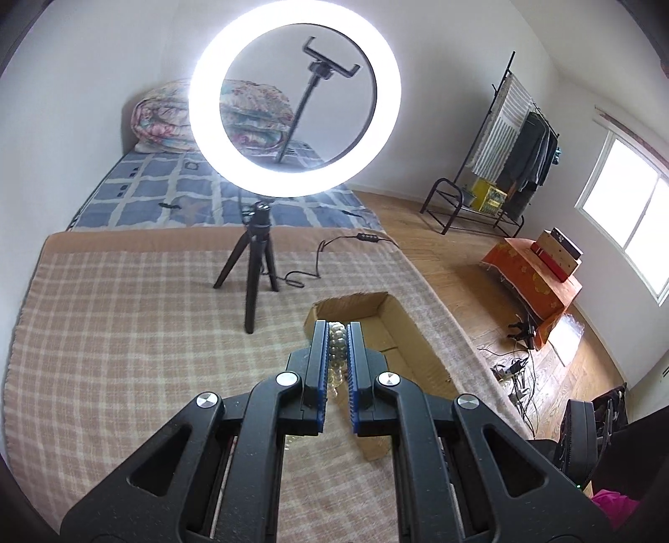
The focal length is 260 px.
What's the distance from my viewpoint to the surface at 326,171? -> around 321mm
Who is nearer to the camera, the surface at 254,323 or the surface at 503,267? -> the surface at 254,323
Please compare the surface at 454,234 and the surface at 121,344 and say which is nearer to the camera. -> the surface at 121,344
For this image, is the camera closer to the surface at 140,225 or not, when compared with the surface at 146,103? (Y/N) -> Y
